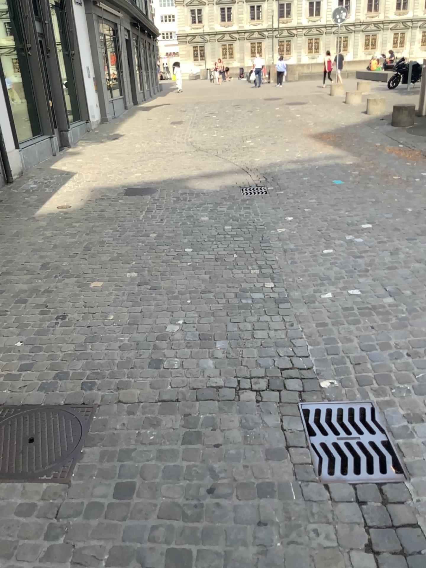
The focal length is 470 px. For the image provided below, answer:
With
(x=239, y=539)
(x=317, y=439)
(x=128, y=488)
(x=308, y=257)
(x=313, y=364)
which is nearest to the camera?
(x=239, y=539)

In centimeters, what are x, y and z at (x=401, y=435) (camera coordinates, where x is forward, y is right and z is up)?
(216, 87, -72)

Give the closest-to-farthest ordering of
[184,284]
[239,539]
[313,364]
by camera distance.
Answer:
1. [239,539]
2. [313,364]
3. [184,284]

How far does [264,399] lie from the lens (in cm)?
244

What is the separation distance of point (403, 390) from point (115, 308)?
1985 mm

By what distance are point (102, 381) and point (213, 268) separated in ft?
5.52

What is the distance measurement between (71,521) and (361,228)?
152 inches

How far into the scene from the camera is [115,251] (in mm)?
4473

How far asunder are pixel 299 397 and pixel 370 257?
1983mm

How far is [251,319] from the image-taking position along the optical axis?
3.20m

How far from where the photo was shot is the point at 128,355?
9.36ft

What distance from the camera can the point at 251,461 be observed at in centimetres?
204

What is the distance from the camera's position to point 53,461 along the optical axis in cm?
208

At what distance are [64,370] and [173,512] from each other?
3.98ft

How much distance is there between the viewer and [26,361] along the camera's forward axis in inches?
111

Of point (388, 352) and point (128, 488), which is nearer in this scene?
point (128, 488)

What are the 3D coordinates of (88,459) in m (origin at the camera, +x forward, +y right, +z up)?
(2.08, -0.55, -0.80)

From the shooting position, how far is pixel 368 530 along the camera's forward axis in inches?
68.0

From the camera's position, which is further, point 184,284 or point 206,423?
point 184,284

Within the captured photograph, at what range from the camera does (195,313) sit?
3.30 metres

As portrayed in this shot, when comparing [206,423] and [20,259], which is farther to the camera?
[20,259]

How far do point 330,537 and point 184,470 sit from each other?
64cm

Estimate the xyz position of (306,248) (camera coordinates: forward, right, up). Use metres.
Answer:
(4.38, 0.88, 0.27)
